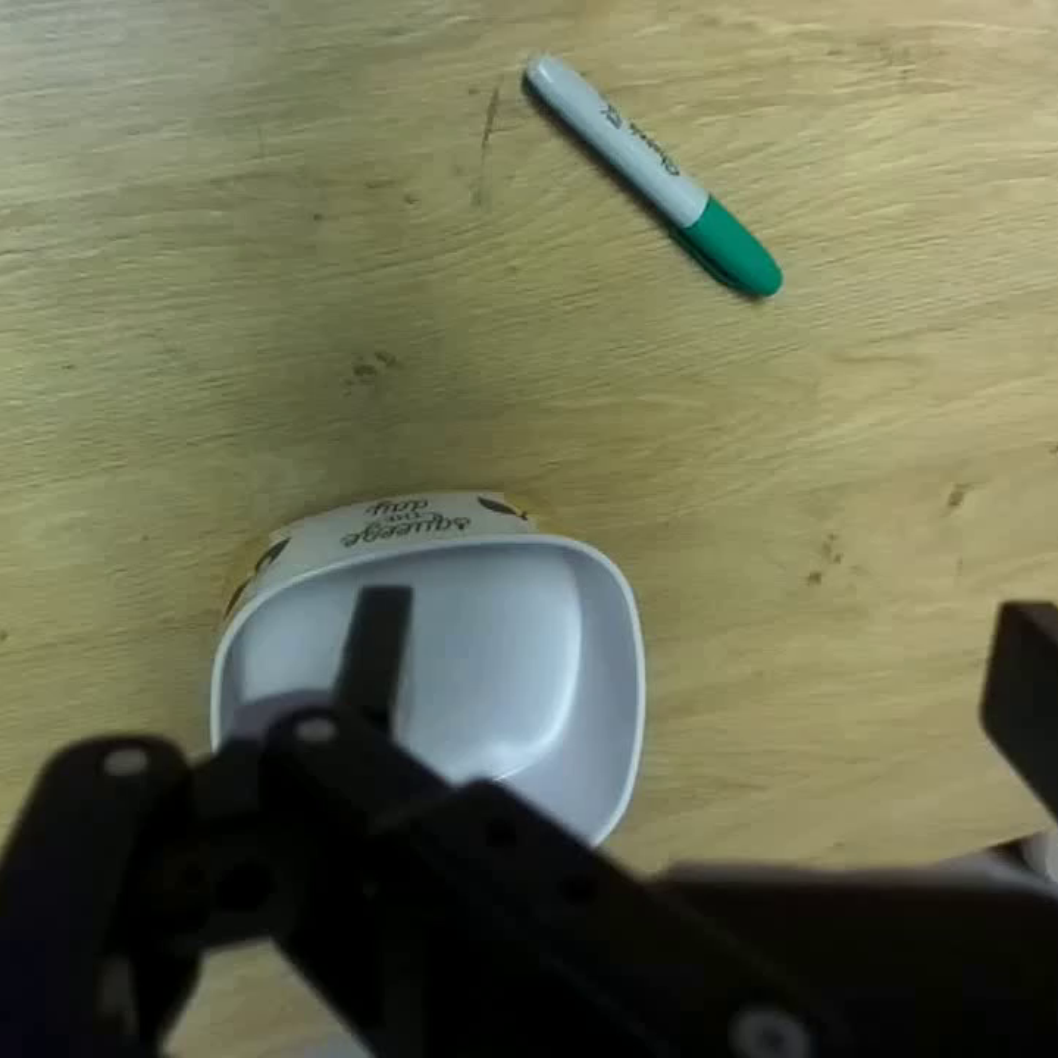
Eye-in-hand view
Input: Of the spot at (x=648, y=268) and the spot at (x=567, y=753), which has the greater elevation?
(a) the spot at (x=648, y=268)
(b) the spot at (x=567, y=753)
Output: b
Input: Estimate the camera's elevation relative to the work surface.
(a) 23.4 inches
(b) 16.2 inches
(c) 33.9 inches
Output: b
